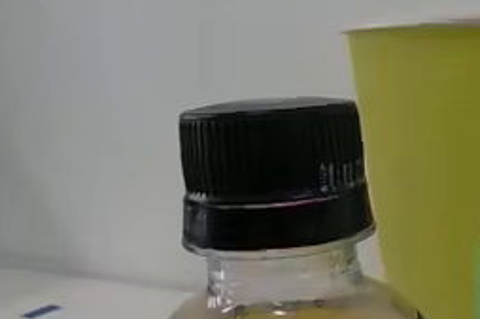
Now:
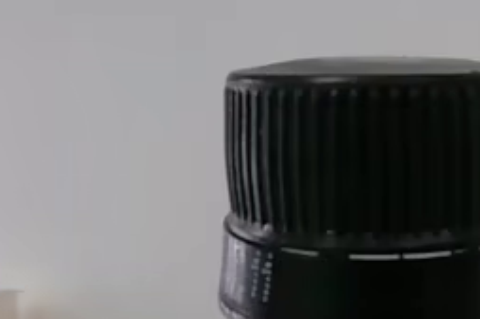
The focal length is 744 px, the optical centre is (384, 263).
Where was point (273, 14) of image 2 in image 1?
out of view
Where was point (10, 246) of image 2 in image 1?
out of view
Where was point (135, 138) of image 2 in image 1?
out of view
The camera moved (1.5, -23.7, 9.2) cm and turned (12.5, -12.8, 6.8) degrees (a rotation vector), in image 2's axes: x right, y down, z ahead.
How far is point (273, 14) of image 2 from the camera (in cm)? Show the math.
Same point in image 1: out of view, so can't triangulate
Estimated depth ≈ 50.2 cm
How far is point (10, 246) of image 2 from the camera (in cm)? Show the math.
Same point in image 1: out of view, so can't triangulate
Estimated depth ≈ 76.3 cm
